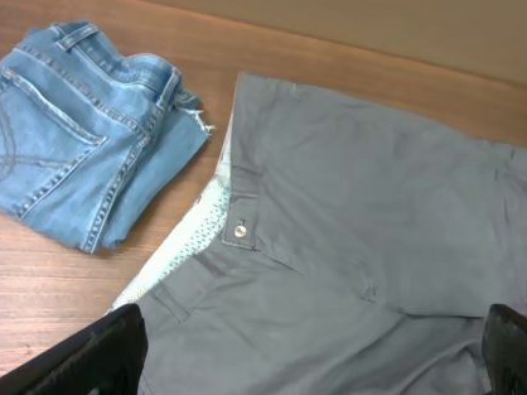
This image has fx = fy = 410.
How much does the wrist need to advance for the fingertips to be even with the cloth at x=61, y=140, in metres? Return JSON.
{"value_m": 0.336}

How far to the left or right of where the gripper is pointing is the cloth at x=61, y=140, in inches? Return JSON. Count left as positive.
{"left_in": 10.8}

